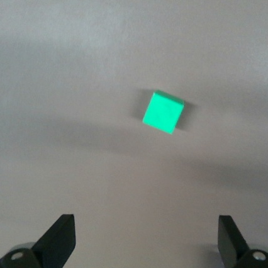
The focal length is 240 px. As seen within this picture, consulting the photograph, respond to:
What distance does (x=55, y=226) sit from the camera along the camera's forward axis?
0.14 metres

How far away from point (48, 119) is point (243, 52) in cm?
25.6

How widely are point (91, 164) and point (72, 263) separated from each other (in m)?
0.18

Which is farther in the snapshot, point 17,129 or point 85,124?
point 17,129

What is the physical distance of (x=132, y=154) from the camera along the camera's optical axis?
1.063 feet

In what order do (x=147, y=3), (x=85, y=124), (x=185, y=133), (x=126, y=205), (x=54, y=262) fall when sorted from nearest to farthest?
(x=54, y=262)
(x=147, y=3)
(x=185, y=133)
(x=85, y=124)
(x=126, y=205)

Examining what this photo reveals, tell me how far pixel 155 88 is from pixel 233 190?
6.64 inches

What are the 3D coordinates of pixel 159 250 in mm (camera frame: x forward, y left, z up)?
(358, -38, -175)

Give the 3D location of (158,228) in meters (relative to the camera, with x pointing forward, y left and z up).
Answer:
(0.347, -0.036, -0.136)

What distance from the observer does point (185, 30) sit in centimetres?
26.9

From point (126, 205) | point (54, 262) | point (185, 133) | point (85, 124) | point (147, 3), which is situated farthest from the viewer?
point (126, 205)

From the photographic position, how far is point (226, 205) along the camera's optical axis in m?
0.32

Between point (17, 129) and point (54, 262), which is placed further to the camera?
point (17, 129)

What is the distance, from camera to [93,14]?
0.936 ft

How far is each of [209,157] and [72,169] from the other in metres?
0.19

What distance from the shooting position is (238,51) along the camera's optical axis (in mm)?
262

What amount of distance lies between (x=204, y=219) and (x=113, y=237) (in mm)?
139

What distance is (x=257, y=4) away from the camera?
0.806 ft

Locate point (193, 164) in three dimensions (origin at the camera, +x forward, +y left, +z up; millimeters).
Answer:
(310, -78, -40)

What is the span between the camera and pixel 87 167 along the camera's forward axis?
34.3 cm

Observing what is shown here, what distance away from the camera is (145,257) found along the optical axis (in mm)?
366

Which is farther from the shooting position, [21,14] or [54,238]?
[21,14]

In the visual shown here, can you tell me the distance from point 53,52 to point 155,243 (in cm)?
29.5
